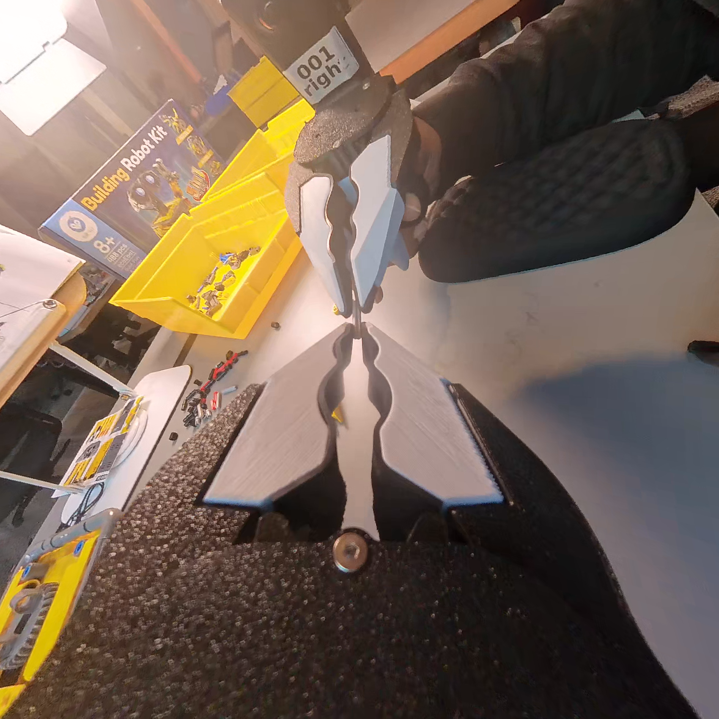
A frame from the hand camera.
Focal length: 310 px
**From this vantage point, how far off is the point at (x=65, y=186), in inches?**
about 20.0 inches

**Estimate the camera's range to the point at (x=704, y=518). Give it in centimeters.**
about 12.5 centimeters

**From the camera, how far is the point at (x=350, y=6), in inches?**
about 83.0 inches

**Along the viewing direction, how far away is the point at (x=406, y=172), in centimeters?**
about 16.2 centimeters

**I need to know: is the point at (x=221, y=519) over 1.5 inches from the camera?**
yes

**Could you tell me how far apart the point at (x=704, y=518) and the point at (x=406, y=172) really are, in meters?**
about 0.204 meters

